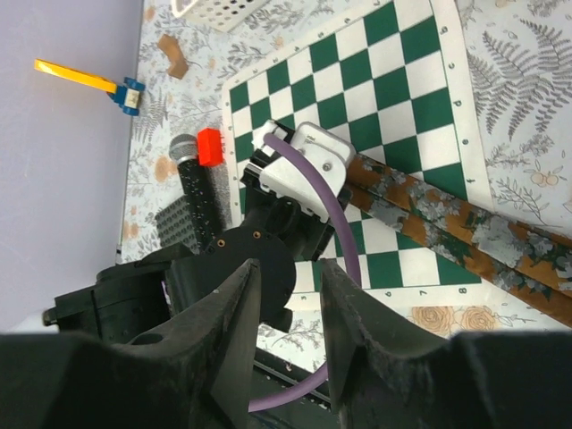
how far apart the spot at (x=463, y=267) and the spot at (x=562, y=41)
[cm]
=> 20.1 centimetres.
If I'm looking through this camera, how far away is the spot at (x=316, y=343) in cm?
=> 45.3 centimetres.
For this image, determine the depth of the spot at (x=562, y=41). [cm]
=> 30.7 centimetres.
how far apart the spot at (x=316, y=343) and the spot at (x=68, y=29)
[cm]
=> 72.7 centimetres.
